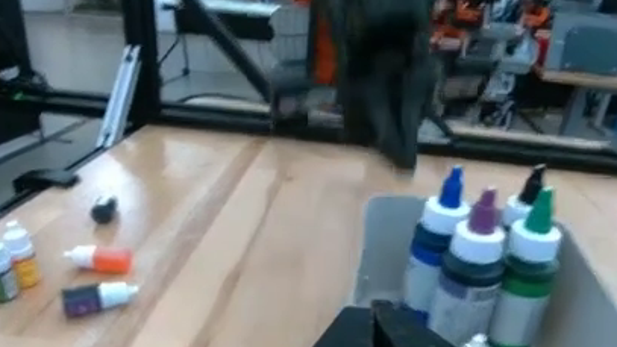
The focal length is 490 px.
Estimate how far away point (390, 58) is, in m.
0.378
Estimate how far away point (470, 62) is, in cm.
38.6
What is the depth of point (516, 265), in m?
0.279
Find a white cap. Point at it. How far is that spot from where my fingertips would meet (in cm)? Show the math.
Where the fingertips would meet: at (369, 318), depth ≈ 10.9 cm
White cap: at (476, 247), depth ≈ 27.1 cm
Forward = object depth - fingertip depth = 27.1 - 10.9 = 16.2 cm
Right of the fingertips ≈ 7.5 cm
Down from the fingertips ≈ -1.1 cm
Total distance = √(forward² + right² + down²) = √(16.2² + 7.5² + (-1.1)²) = 17.9 cm
